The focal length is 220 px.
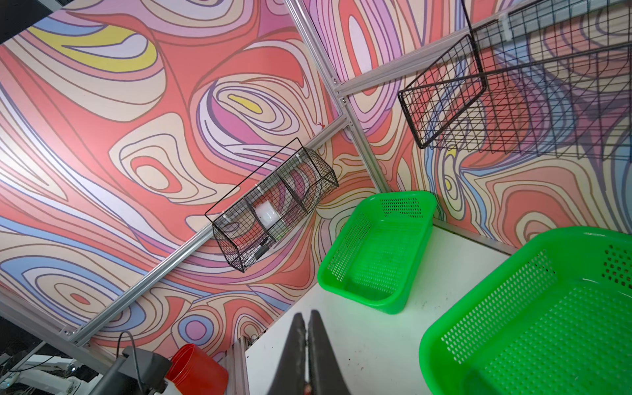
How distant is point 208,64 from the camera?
1.963 ft

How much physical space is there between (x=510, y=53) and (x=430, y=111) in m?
0.180

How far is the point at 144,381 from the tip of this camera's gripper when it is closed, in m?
0.320

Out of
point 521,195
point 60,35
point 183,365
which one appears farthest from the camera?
point 183,365

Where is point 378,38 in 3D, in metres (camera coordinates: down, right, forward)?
(-0.340, 0.167, 0.506)

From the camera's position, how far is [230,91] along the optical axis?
2.066 feet

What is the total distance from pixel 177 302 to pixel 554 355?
88.2 centimetres

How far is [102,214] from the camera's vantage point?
1.926ft

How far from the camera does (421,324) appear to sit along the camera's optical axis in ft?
1.653

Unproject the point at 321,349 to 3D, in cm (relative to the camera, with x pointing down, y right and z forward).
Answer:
(4.5, 0.5, 7.1)

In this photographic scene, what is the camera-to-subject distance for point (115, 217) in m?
0.599

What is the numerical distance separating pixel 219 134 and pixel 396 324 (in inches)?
26.19

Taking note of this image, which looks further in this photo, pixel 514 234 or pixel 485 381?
pixel 514 234

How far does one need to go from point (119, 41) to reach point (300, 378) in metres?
0.752

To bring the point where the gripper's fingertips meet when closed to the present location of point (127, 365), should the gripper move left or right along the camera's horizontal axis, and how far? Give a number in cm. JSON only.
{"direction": "left", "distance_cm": 24.3}

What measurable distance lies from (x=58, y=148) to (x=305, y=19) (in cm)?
70.8

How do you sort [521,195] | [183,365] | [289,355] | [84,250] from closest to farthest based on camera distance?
1. [289,355]
2. [521,195]
3. [84,250]
4. [183,365]

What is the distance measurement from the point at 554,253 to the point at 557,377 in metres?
0.189

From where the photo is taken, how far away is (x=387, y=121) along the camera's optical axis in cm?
65.2

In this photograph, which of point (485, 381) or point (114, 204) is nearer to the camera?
point (485, 381)

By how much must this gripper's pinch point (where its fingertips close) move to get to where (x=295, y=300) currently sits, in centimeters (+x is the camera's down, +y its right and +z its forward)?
(32.1, -4.0, 75.9)

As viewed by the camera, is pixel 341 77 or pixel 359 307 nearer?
pixel 359 307

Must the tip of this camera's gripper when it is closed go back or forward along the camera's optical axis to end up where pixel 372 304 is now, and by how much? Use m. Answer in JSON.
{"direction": "forward", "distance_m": 0.403}

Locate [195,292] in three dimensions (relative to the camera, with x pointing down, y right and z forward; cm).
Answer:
(28.9, -35.4, 71.5)

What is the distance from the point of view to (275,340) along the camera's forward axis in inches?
27.77

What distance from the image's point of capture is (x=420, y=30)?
1.384 feet

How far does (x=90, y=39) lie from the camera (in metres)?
0.509
